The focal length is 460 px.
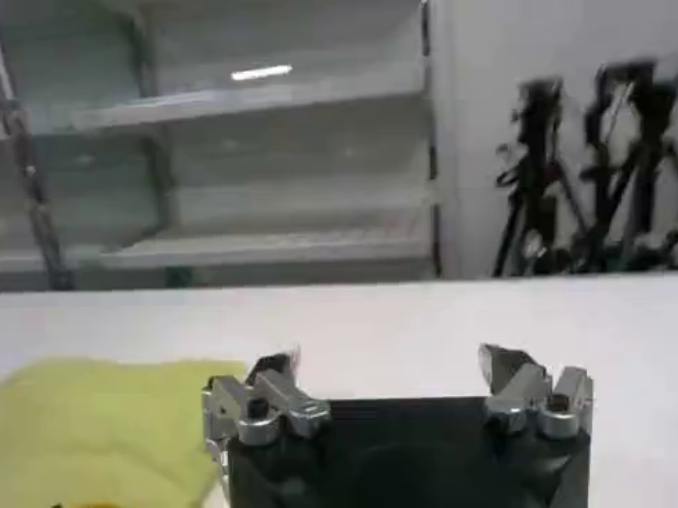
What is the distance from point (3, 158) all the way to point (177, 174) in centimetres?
68.3

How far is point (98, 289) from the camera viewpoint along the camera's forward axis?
131.4 centimetres

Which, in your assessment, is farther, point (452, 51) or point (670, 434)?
point (452, 51)

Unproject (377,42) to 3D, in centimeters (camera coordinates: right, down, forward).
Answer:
(11.6, -62.3, 135.0)

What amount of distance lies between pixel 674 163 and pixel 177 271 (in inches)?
59.73

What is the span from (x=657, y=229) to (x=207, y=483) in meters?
1.24

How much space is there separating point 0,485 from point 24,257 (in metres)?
1.18

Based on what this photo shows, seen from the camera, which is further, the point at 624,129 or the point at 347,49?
the point at 347,49

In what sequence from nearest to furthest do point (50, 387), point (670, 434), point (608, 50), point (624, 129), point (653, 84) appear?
point (670, 434), point (50, 387), point (653, 84), point (624, 129), point (608, 50)

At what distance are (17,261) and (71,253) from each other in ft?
0.61

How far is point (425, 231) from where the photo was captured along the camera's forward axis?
114.2 centimetres

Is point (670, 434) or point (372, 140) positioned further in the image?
point (372, 140)

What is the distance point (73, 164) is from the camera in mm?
1264

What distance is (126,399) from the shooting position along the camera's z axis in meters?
0.42

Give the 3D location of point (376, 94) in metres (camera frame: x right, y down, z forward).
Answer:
(0.085, -0.354, 1.021)

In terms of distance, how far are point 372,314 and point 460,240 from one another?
1.07 meters

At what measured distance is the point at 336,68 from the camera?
1399mm

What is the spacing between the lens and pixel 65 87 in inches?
49.20

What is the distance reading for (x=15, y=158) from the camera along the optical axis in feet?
3.77

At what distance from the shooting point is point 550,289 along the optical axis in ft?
1.74

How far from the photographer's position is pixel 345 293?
0.61 m

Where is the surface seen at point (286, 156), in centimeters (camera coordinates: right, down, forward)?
(-16.2, -30.6, 147.3)

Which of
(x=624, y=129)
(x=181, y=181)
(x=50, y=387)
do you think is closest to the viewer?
(x=50, y=387)
